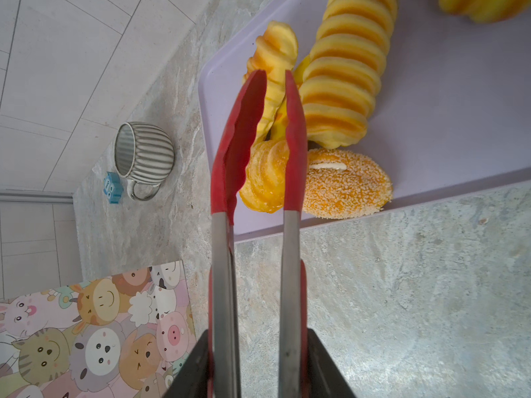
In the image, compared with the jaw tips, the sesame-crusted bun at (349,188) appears higher.
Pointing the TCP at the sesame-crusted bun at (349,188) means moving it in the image up.
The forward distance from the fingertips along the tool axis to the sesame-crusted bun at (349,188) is 11.9 centimeters.
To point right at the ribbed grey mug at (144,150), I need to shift 17.9 centimeters to the left and 1.3 centimeters up.
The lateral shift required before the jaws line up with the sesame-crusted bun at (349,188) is 8.2 centimeters to the right.
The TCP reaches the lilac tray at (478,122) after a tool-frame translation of 17.9 centimeters to the right, 6.9 centimeters up and 12.8 centimeters forward.
